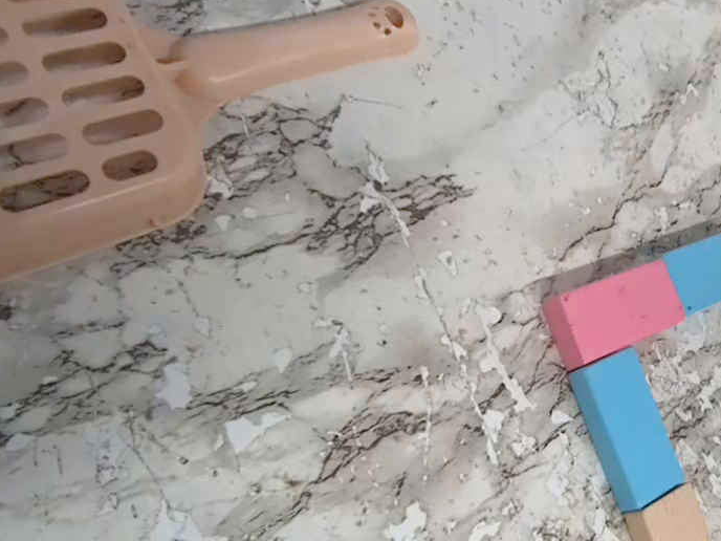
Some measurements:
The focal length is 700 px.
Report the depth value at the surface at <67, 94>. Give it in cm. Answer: 24.9 centimeters
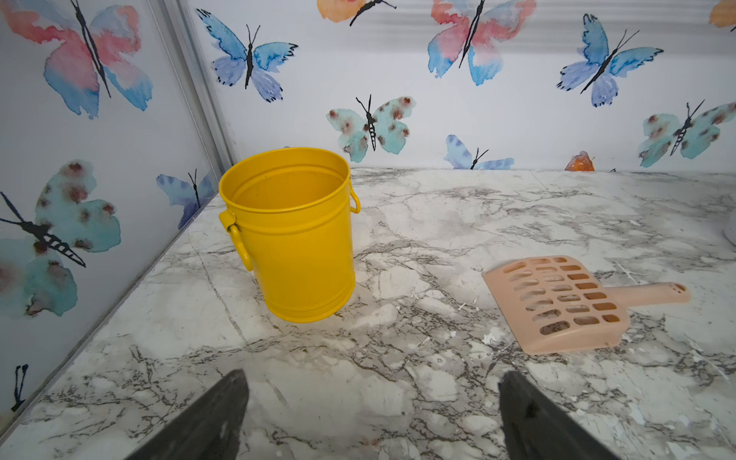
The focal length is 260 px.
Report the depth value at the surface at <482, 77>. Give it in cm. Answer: 41.1 centimeters
